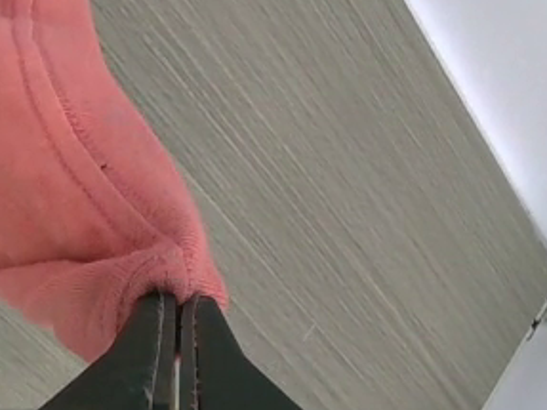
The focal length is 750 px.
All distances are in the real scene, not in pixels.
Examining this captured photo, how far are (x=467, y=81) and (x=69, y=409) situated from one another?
0.498 metres

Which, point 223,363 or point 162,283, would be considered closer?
point 223,363

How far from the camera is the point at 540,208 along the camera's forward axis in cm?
60.4

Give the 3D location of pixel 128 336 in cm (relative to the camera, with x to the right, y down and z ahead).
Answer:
(-2.2, 2.0, 11.1)

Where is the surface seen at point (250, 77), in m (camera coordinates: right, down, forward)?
(-0.014, -0.073, 0.427)

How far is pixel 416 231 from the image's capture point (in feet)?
1.707

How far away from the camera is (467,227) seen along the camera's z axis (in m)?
0.555

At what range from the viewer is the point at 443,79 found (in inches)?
20.92

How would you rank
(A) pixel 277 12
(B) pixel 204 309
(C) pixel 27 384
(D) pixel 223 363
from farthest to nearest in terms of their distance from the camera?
(A) pixel 277 12
(C) pixel 27 384
(B) pixel 204 309
(D) pixel 223 363

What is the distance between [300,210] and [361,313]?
0.086 metres

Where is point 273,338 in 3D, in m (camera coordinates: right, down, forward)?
(-0.001, 0.080, 0.447)

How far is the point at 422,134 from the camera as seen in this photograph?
0.520m

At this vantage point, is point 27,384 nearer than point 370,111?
Yes

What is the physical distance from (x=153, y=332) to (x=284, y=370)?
350 mm

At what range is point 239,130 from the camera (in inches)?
16.70

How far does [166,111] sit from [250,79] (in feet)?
0.194

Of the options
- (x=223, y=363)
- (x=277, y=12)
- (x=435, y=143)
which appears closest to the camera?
(x=223, y=363)

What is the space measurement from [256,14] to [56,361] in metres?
0.221

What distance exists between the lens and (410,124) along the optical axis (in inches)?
20.19

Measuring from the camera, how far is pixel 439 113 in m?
0.530

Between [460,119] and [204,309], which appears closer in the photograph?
[204,309]

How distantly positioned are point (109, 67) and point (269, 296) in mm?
164

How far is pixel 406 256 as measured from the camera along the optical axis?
51.6 cm
